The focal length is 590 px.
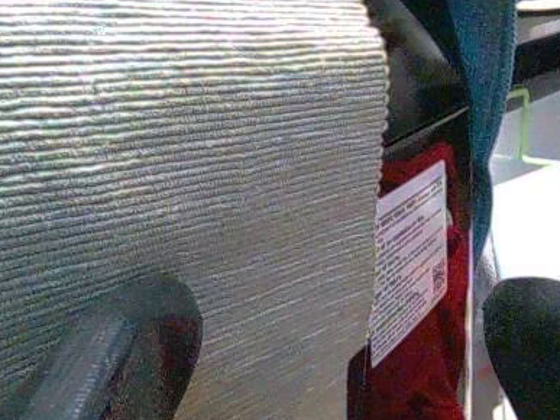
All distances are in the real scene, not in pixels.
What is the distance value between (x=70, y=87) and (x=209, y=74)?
1.02 inches

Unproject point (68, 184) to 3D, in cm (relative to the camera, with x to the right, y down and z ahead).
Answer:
(-3.3, -0.4, 9.2)

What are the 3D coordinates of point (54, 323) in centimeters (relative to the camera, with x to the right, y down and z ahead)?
(-3.5, 1.8, 9.1)

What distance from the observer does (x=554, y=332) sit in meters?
0.078

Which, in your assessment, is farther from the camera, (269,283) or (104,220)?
(269,283)

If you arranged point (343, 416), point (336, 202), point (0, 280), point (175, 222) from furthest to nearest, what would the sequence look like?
point (343, 416) → point (336, 202) → point (175, 222) → point (0, 280)

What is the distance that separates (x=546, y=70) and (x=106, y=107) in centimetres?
71.5

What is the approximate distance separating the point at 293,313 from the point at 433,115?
0.095 metres

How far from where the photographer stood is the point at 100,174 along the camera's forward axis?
95mm

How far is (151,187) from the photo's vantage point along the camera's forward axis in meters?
0.101

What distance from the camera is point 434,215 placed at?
200mm

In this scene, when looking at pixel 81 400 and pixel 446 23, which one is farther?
pixel 446 23

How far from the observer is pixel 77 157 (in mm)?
92

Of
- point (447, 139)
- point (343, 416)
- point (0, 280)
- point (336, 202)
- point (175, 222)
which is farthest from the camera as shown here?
point (447, 139)

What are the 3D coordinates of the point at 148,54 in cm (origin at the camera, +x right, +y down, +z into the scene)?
(-2.2, -2.6, 10.1)

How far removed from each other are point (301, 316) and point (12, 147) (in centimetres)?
7.3

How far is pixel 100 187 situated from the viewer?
95 millimetres

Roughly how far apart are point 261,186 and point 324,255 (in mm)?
27

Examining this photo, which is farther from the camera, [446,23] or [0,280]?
[446,23]

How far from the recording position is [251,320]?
0.123m

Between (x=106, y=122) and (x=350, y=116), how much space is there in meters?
0.059

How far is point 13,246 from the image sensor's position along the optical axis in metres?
0.087

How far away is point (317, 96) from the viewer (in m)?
0.127
